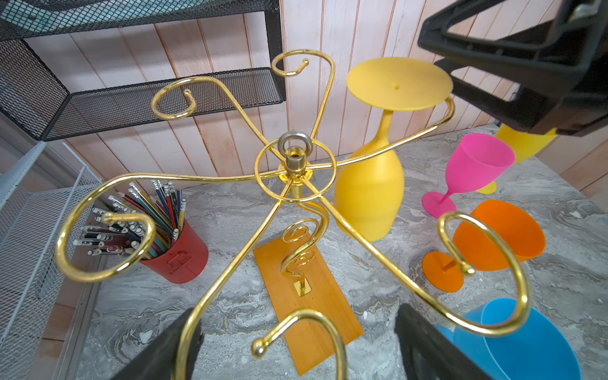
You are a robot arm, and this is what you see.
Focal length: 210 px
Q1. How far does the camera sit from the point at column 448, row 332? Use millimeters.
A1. Roughly 360 mm.

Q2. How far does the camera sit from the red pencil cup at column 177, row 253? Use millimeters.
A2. Roughly 352 mm.

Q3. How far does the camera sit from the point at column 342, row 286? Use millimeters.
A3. Roughly 407 mm.

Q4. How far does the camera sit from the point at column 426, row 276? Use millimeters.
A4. Roughly 414 mm.

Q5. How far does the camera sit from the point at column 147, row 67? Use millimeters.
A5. Roughly 373 mm.

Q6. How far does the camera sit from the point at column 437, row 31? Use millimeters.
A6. Roughly 139 mm.

